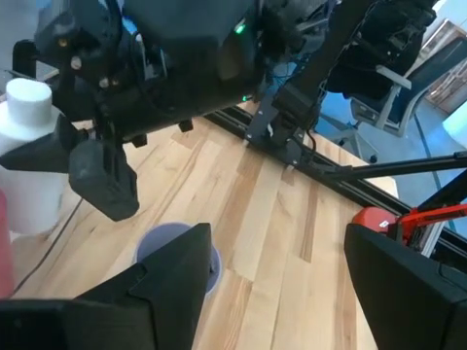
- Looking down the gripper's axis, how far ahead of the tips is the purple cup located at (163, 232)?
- 160 mm
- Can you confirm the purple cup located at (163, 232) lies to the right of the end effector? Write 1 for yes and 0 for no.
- 0
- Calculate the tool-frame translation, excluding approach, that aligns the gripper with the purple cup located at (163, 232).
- 96 mm left and 92 mm down
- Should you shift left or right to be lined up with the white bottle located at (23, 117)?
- Left
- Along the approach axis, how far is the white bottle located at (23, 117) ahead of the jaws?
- 129 mm
